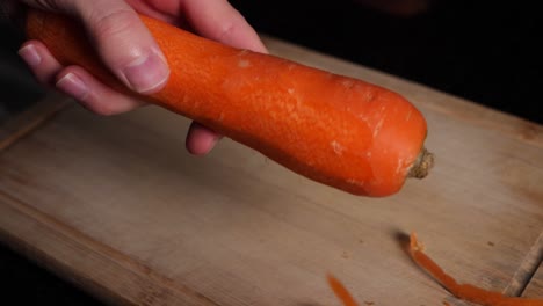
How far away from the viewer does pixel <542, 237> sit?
0.47m.
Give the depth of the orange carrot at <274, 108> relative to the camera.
0.42m.
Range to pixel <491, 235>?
0.47m.
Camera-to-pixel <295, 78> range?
0.42m.
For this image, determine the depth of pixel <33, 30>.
0.47m.
